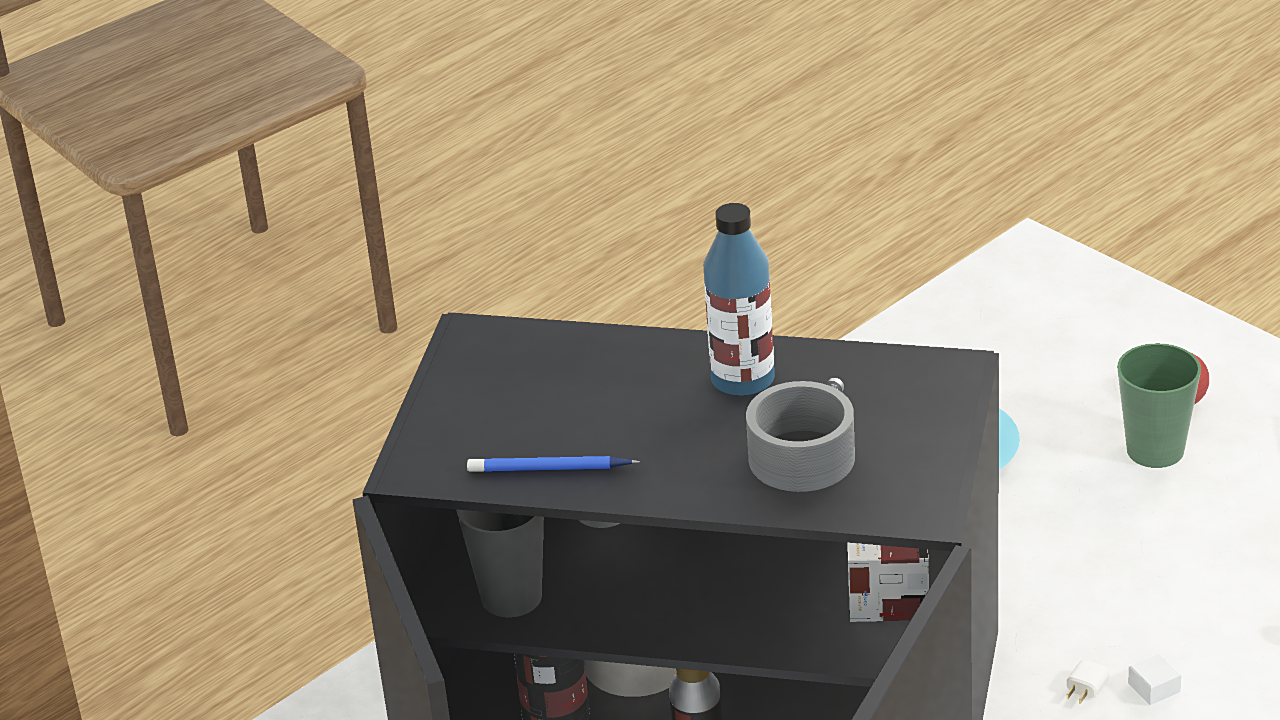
Prompt: How far back from the lens is the charger at (1087, 680)? Use feet. Roughly is fine. Digits only.
Response: 9

Prompt: The cup at (1157, 401) is how far from the block at (1154, 679)? Use feet. Roughly is fine. Digits only.
Response: 1

Prompt: distance from pixel (1172, 711) to pixel (704, 385)? Use feet. Roughly is fine. Digits only.
Response: 2

Prompt: Which lies at the greater depth: pixel (509, 146) or the cup at (1157, 401)?
Response: pixel (509, 146)

Prompt: How far from the camera would you say the block at (1154, 679) is? Use feet. Roughly is fine. Digits only.
Response: 9

Prompt: What's the z-distance of pixel (704, 385) from the camera? Use feet. Roughly is fine. Digits only.
Response: 9

Prompt: Quick one: depth of pixel (702, 719)? Use feet. Roughly is fine. Digits only.
Response: 9

